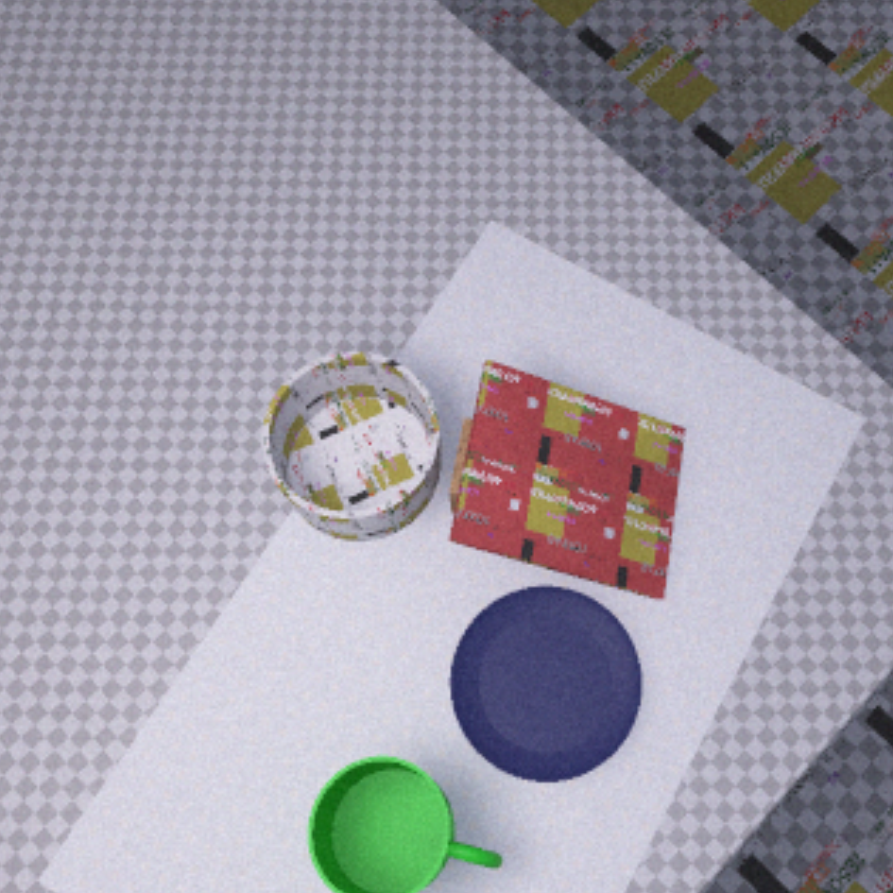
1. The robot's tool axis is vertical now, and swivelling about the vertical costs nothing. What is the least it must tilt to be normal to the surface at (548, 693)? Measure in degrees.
0
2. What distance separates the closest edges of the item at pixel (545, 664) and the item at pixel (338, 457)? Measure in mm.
90
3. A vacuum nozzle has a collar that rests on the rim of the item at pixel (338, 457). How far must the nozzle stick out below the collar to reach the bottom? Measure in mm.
77
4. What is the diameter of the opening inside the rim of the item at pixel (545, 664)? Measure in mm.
141
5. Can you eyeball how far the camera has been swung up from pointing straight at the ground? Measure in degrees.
19
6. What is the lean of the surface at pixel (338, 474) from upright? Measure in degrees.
90
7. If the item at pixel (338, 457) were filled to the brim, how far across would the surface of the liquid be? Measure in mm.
120
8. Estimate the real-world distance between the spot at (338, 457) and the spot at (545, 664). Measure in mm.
232
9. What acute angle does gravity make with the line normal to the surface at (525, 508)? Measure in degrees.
25
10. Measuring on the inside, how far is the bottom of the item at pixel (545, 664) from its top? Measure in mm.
8
